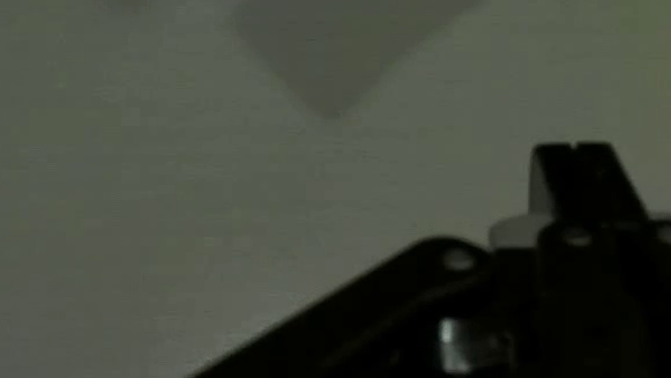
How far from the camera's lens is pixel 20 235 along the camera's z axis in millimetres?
424

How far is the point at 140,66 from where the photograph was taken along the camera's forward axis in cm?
42.1

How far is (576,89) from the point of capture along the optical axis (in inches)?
17.01

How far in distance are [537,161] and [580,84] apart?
11.56 inches

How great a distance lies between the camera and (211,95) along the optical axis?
42.3 centimetres

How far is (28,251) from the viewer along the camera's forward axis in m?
0.42

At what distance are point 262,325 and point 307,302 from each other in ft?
0.08

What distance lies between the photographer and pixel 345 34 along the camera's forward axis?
42.4 centimetres

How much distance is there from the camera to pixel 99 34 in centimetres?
41.9

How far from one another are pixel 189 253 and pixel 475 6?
7.44 inches

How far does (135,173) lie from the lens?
424 millimetres

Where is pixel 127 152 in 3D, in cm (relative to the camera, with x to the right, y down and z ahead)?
(-10.0, -1.9, 42.3)

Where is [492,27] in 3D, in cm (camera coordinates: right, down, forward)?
(8.1, -8.4, 42.7)

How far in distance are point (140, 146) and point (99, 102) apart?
0.093 feet

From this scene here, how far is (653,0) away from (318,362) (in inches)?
15.32

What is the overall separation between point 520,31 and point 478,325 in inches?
13.03

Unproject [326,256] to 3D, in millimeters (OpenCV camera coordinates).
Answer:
(-4, 33, 432)

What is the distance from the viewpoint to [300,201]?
429 millimetres
